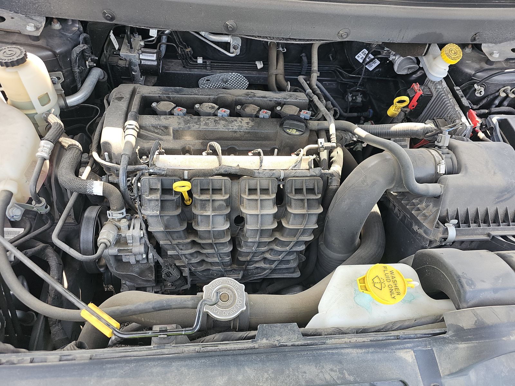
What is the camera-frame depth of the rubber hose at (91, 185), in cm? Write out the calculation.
Edge pixels: (59, 139), (124, 217)
Real span parallel to the image plane: about 20.4 cm
Span in pixels = sqrt((124 - 59)^2 + (217 - 139)^2) = 102 px
Focal length: about 340 px
Depth = focal length * real span / span in pixels = 340 * 20.4 / 102 = 68.0 cm
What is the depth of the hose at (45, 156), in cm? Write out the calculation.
Edge pixels: (54, 115), (36, 204)
Real span parallel to the image plane: about 18.8 cm
Span in pixels = sqrt((54 - 36)^2 + (204 - 115)^2) = 91 px
Depth = focal length * real span / span in pixels = 340 * 18.8 / 91 = 70.2 cm
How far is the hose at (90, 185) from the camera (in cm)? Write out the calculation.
Edge pixels: (59, 139), (122, 213)
Real span parallel to the image plane: about 19.6 cm
Span in pixels = sqrt((122 - 59)^2 + (213 - 139)^2) = 97 px
Depth = focal length * real span / span in pixels = 340 * 19.6 / 97 = 68.7 cm
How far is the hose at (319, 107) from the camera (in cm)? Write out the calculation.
Edge pixels: (301, 75), (335, 142)
Real span parallel to the image plane: about 17.7 cm
Span in pixels = sqrt((335 - 301)^2 + (142 - 75)^2) = 75 px
Depth = focal length * real span / span in pixels = 340 * 17.7 / 75 = 80.2 cm
